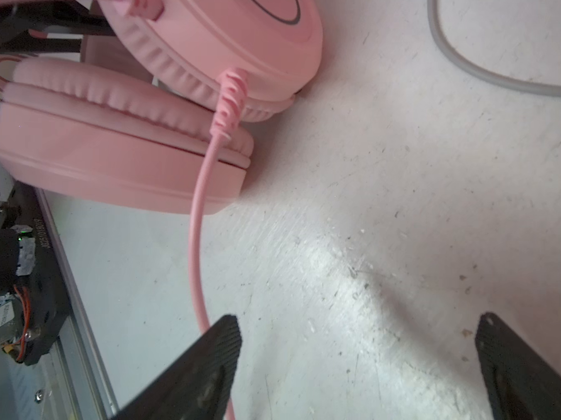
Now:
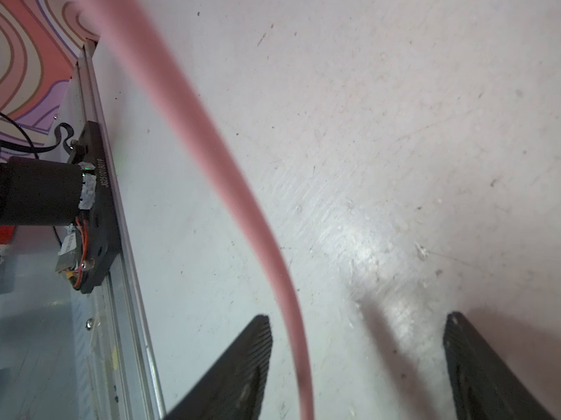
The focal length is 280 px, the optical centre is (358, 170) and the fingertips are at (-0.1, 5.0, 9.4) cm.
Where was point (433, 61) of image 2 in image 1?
[350, 124]
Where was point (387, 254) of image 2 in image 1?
[328, 277]
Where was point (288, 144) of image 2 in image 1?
[241, 193]
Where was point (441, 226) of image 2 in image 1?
[365, 250]
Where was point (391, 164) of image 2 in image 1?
[326, 205]
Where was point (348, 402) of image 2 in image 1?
[308, 403]
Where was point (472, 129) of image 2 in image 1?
[380, 175]
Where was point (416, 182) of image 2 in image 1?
[345, 218]
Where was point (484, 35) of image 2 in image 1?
[382, 105]
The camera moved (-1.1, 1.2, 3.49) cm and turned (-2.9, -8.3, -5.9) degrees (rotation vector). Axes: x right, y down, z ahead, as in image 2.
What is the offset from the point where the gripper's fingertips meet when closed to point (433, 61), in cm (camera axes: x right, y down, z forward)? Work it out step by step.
Match in image 1: (350, 124)
Lens distortion: small
With the camera's turn undone = (350, 124) rotated by (2.9, 8.3, 5.9) degrees = (396, 110)
Shift in y = 110 − 61 = 49 px
Pixels from centre = 110 − 170 = -60 px
Depth = (focal length × move down − pixels from centre × move ahead) ÷ shift = (280 × 1.2 − (-60) × 3.49) ÷ 49 = (336 − (-209.4)) ÷ 49 = 545.4 ÷ 49 = 11.1 cm
Right of the camera ≈ 3.0 cm
Down from the camera ≈ -4.1 cm
Offset = (right, down, depth) − fingertips = (3.0, -4.1, 11.1) − (-0.1, 5.0, 9.4) = (3.1, -9.1, 1.7) cm
Between the fingers? no
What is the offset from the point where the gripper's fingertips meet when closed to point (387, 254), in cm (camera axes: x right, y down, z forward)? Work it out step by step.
Match in image 1: (328, 277)
Lens distortion: small
With the camera's turn undone = (328, 277) rotated by (2.9, 8.3, 5.9) degrees = (359, 259)
Shift in x = 359 − 387 = -28 px
Pixels from centre = 359 − 358 = 1 px
Depth = (focal length × move right − pixels from centre × move ahead) ÷ shift = (280 × (-1.1) − 1 × 3.49) ÷ (-28) = (-308 − 3.49) ÷ (-28) = -311.49 ÷ (-28) = 11.1 cm
Right of the camera ≈ 1.2 cm
Down from the camera ≈ 3.1 cm
Offset = (right, down, depth) − fingertips = (1.2, 3.1, 11.1) − (-0.1, 5.0, 9.4) = (1.3, -1.9, 1.7) cm
Between the fingers? no
